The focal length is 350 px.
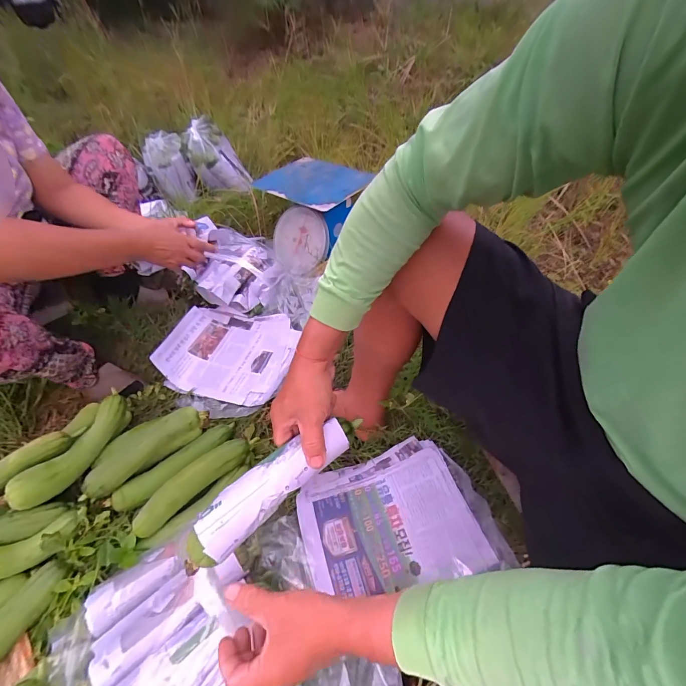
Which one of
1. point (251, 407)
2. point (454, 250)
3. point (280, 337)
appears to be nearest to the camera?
point (454, 250)

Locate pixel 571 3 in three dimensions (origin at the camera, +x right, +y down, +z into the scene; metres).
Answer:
(0.138, -0.204, 0.209)

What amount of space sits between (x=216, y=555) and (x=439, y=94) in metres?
2.185

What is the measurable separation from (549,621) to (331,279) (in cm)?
35.6

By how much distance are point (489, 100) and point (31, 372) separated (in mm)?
798

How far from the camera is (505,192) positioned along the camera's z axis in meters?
0.302

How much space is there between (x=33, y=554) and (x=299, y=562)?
44.1 centimetres

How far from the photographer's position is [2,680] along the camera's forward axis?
50.9cm

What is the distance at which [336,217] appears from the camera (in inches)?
41.25

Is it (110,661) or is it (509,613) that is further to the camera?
(110,661)

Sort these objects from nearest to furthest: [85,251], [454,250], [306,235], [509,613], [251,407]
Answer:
[509,613]
[454,250]
[85,251]
[251,407]
[306,235]

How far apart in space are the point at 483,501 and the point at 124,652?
0.560m

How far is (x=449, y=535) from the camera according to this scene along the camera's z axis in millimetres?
601

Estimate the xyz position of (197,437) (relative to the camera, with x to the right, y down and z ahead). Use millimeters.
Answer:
(-301, 196, 719)

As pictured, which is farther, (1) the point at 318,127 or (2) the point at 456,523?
(1) the point at 318,127

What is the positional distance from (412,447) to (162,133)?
4.553ft

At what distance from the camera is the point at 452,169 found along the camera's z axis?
11.93 inches

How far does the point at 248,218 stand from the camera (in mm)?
1194

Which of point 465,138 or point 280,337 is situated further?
point 280,337

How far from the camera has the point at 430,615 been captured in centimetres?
30.8

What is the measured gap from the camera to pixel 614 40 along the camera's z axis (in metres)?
0.184

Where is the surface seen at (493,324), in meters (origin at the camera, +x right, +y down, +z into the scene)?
(0.201, -0.025, 0.464)

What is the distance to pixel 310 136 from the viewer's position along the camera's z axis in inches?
59.91
